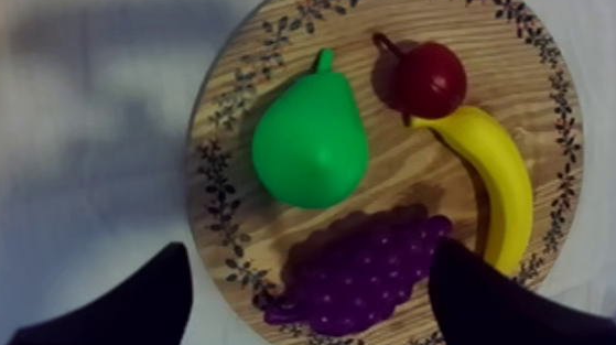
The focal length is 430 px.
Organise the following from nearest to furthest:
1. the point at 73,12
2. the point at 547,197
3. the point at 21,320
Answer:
the point at 73,12
the point at 21,320
the point at 547,197

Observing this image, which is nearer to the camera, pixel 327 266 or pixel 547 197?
pixel 327 266

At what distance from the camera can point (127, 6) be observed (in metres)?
0.254

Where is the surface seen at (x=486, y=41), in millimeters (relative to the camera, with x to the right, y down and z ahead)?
(137, -101, 296)

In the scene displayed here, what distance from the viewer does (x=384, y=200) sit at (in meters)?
0.310

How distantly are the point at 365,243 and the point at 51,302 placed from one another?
0.799ft

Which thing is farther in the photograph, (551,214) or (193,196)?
(551,214)

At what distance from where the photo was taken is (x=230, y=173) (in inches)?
11.12

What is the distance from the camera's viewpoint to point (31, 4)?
0.237 m

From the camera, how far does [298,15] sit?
0.880 feet

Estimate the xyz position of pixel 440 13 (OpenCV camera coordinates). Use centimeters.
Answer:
(9.6, -11.6, 28.6)

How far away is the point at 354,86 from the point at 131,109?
0.153 meters

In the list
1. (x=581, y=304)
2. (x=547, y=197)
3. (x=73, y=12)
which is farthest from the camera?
(x=581, y=304)

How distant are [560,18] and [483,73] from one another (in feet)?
0.368

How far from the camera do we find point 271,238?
29.9 cm

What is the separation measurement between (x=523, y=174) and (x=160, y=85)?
26.8 cm

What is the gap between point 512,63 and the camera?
0.303 meters

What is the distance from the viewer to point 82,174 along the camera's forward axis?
268mm

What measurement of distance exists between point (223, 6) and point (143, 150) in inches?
4.38

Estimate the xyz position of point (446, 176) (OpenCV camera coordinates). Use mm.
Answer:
(106, 3, 315)

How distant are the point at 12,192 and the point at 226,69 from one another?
0.183 metres

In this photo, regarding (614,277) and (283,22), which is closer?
(283,22)

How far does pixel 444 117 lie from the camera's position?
0.894ft
